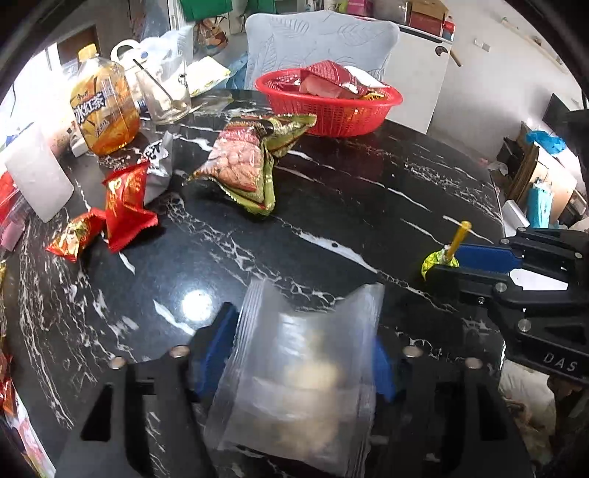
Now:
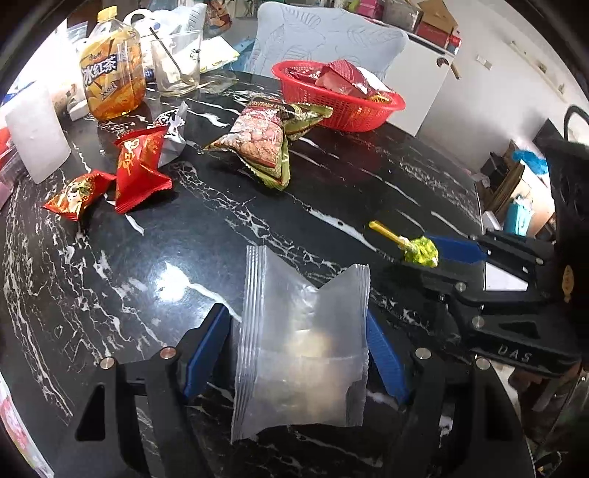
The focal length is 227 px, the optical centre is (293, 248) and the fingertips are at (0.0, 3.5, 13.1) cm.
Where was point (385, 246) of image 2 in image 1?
[388, 266]
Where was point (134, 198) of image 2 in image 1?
[124, 236]
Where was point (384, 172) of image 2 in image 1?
[386, 177]
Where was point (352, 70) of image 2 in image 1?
[336, 70]
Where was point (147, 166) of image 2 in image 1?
[131, 205]
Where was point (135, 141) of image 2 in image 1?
[117, 181]
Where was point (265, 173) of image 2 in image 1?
[247, 199]
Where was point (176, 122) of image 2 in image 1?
[161, 154]
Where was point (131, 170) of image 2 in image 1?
[116, 210]
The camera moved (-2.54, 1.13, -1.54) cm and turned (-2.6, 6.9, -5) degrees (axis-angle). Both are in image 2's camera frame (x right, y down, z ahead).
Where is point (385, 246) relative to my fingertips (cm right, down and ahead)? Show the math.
Match in image 1: (388, 266)
Lens distortion: small
Corrected for the turn = (388, 266) rotated by (2.6, -6.9, 5) degrees = (356, 262)
Shift in x = 356 − 385 = -29 px
Pixels from centre = 356 − 293 = 63 px
Depth = (focal length × move right − pixels from centre × move ahead) ÷ shift = (227 × (-2.54) − 63 × (-1.54)) ÷ (-29) = (-576.58 − (-97.02)) ÷ (-29) = -479.56 ÷ (-29) = 16.5 cm
Right of the camera ≈ 7.2 cm
Down from the camera ≈ -0.2 cm
Offset = (right, down, depth) − fingertips = (7.2, -0.2, 16.5) − (0.0, 3.5, 13.1) = (7.2, -3.7, 3.4) cm
Between the fingers? no
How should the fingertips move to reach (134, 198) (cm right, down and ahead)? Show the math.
Match in image 1: (124, 236)
Lens distortion: too large to triangulate
Depth by eye ≈ 14.0 cm
Right of the camera ≈ -12.2 cm
Down from the camera ≈ -3.9 cm
Offset = (right, down, depth) − fingertips = (-12.2, -3.9, 14.0) − (0.0, 3.5, 13.1) = (-12.2, -7.4, 0.9) cm
Between the fingers? no
